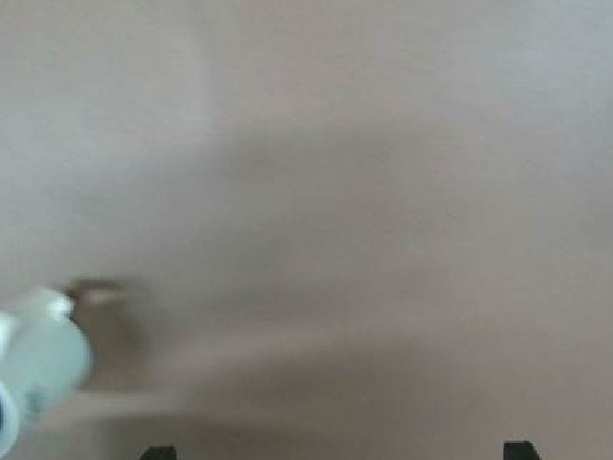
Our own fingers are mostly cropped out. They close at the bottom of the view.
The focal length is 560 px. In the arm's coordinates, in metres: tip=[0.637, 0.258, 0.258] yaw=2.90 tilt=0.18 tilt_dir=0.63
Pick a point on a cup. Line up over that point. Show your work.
Cup: at (23, 362)
Where the gripper would land: (402, 245)
Gap right in the picture ~ -0.253 m
Gap up in the picture ~ -0.064 m
Picture right, in the arm's axes = (cos(yaw), sin(yaw)) = (cos(2.90), sin(2.90)) = (-0.971, 0.239)
Picture up, in the arm's axes = (-sin(yaw), cos(yaw)) = (-0.239, -0.971)
Move = gap right * picture right + gap up * picture up = -0.253 * (-0.971, 0.239) + (-0.064) * (-0.239, -0.971) = (0.261, 0.002) m
Goal = tip + move = (0.637, 0.258) + (0.261, 0.002) = (0.898, 0.260) m
Distance to move = sqrt(0.261**2 + 0.002**2) = 0.261 m
Lined up before the move (within 0.02 m)? 0.261 >= 0.02, so no
